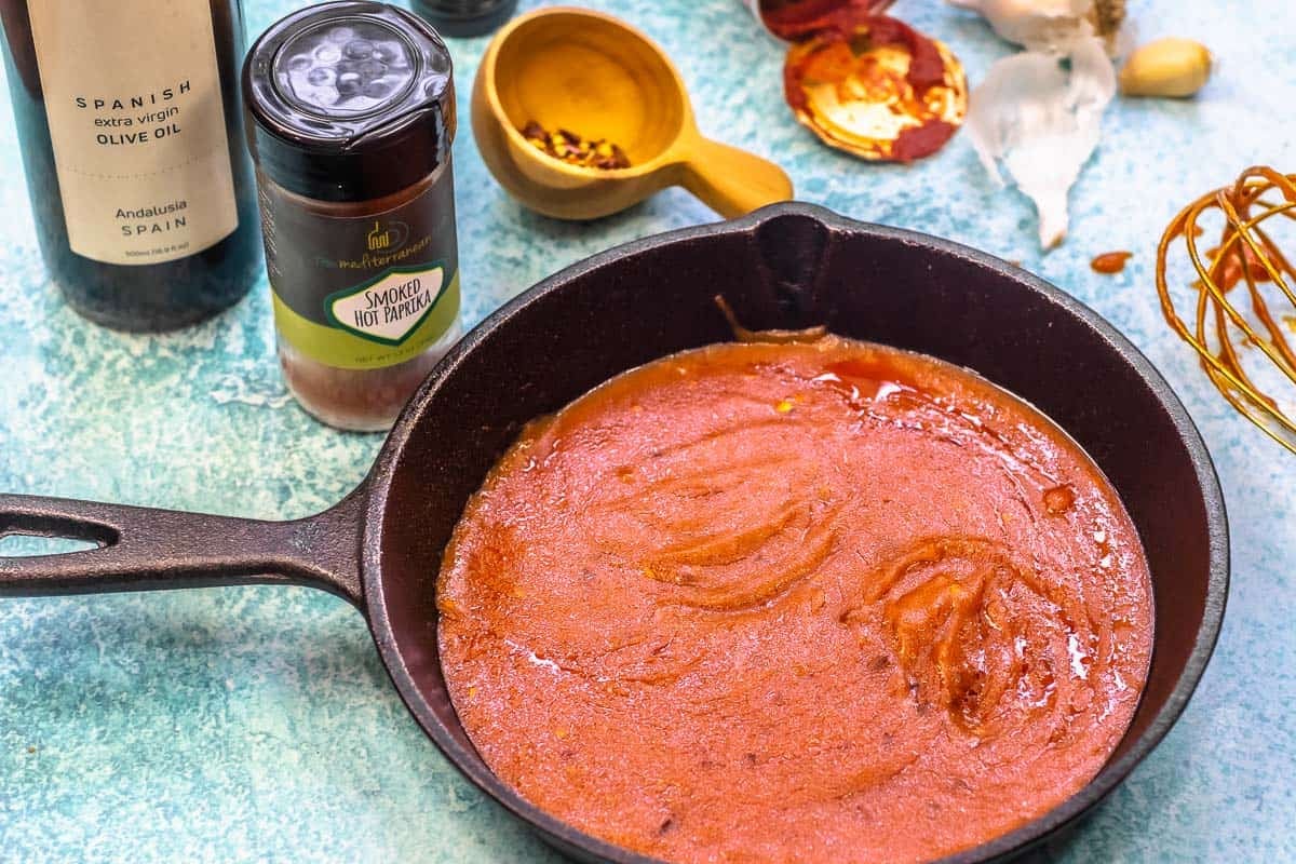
will need to grip the papery garlic skin located at (x=1042, y=124), how wide is it
Round it.
=> 0.04 metres.
wondering how long the papery garlic skin located at (x=1042, y=124) is
Round it.
=> 0.06 metres.
how far away is the garlic clove located at (x=1166, y=69) from the camera in this shot
Round it.
=> 0.67 metres.
Can the hand, opened 0.04 metres, get around the garlic clove located at (x=1166, y=69)?
=> Yes.
